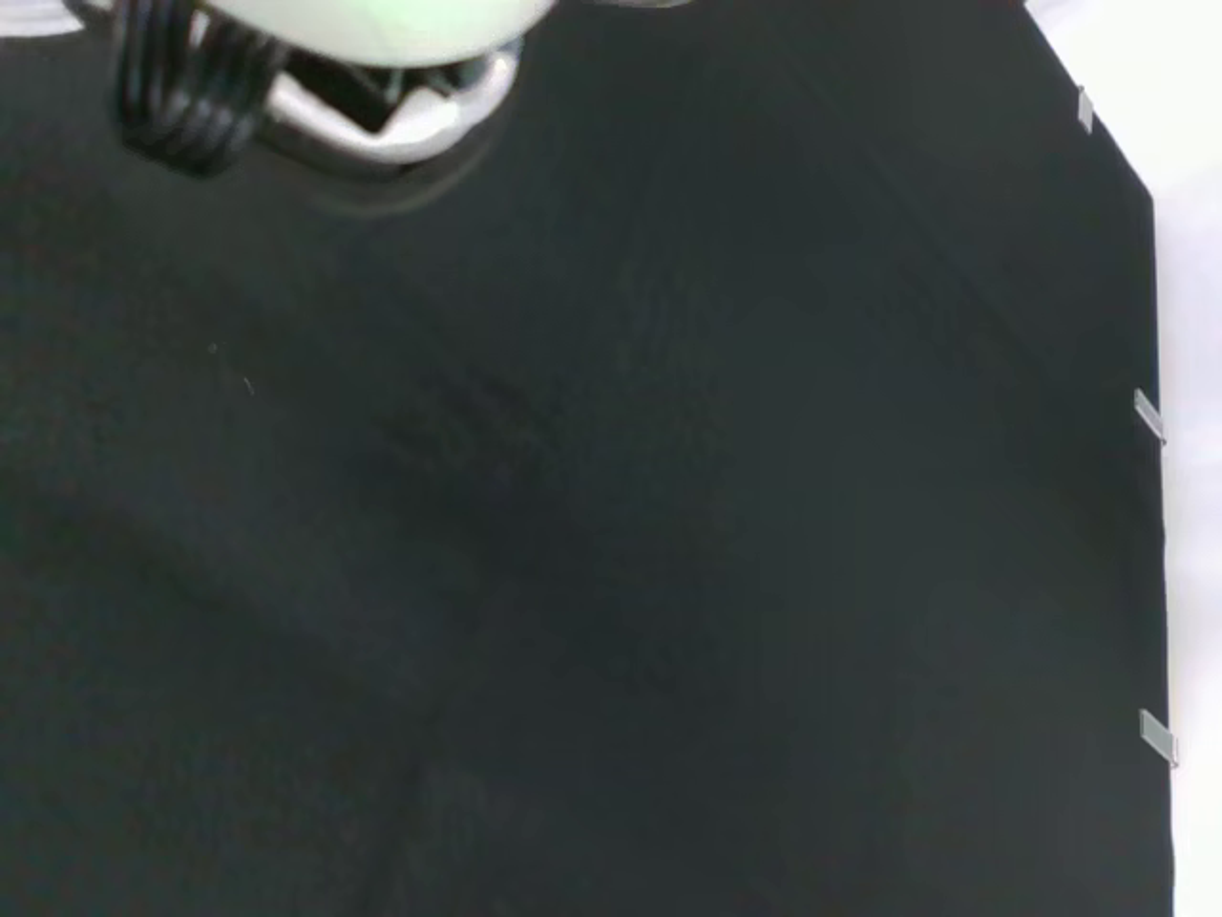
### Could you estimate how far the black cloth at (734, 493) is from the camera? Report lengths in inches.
18.9 in

